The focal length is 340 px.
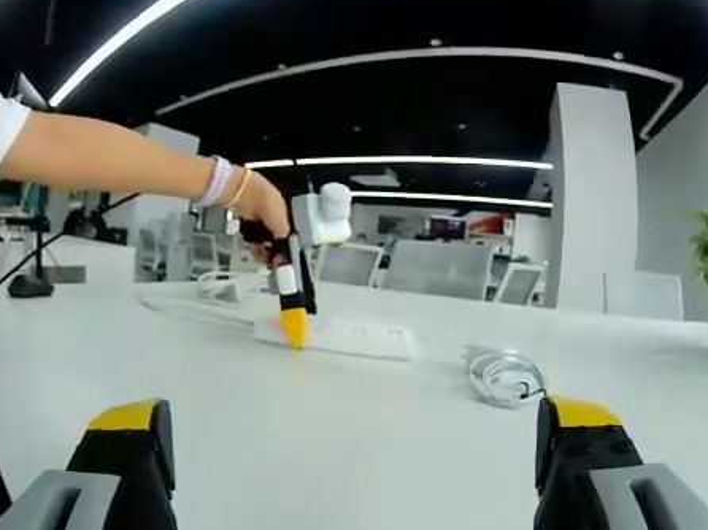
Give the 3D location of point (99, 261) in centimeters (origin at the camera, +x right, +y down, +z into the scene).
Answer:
(-166.0, -1.9, 173.3)

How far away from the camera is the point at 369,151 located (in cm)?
487.0

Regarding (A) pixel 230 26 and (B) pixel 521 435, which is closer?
(B) pixel 521 435

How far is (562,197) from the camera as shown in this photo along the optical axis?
261.4 cm

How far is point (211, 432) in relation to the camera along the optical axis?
0.190 meters

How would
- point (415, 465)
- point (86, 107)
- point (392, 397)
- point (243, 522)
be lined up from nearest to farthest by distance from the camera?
point (243, 522)
point (415, 465)
point (392, 397)
point (86, 107)

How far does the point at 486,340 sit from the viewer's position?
53.1cm

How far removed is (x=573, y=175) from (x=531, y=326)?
2.621m

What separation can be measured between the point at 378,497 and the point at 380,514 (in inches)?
0.59

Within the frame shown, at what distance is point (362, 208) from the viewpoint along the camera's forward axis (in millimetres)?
5262

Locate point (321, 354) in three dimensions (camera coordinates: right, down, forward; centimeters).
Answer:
(-4.0, 11.2, 40.6)

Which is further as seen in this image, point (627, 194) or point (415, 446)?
point (627, 194)

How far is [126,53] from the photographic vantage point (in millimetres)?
2525

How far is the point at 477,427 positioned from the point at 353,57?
3.345 meters

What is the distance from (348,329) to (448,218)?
4.763m

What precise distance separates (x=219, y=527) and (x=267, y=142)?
5507 millimetres

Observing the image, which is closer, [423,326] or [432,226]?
[423,326]

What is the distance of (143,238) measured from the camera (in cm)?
409.8

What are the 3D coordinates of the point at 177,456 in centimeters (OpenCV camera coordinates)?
(-10.3, 11.3, 15.4)

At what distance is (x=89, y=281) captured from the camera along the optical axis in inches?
65.95

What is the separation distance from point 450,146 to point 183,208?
409.1 cm

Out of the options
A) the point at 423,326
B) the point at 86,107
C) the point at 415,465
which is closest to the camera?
the point at 415,465

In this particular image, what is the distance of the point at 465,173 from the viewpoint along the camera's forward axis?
15.479ft
